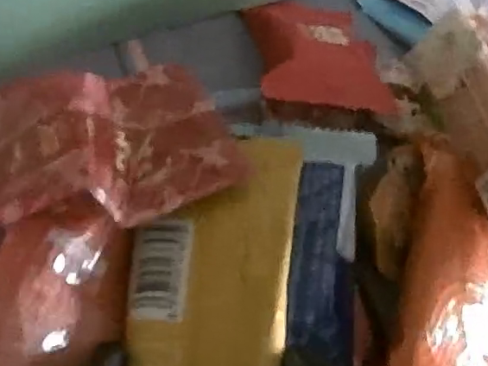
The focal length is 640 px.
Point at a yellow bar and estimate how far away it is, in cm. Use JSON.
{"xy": [203, 331], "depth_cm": 14.3}
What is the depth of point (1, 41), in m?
0.202
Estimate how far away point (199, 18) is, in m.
0.247
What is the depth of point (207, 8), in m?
0.243
